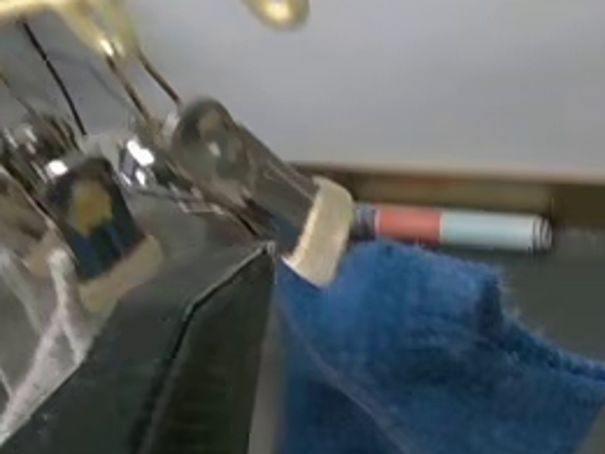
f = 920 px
Query: Is the gap between the camera and the surface at <96, 378> smaller than 4 cm?
Result: no
Query: the surface at <168, 443> vs the surface at <89, 171>, which is further away
Result: the surface at <89, 171>
Query: whats closer to the camera the surface at <198, 180> or the surface at <91, 452>
Result: the surface at <91, 452>
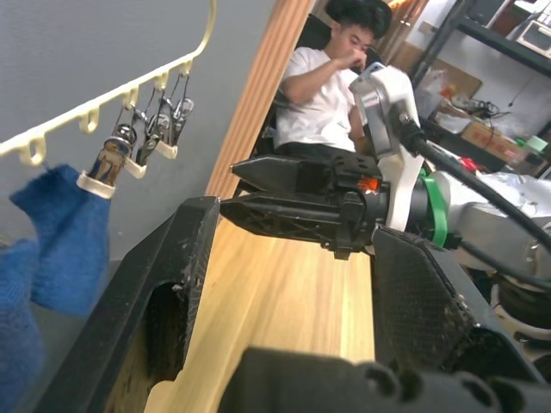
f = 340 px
Query: Is the gap between the camera and the seated person at <323, 95> smaller than 50 cm?
Result: no
Query: the surface at <388, 145> vs the surface at <294, 343>, which is further away
Result: the surface at <294, 343>
Query: whats closer to the camera the surface at <168, 395> or the surface at <251, 298>
Result: the surface at <168, 395>
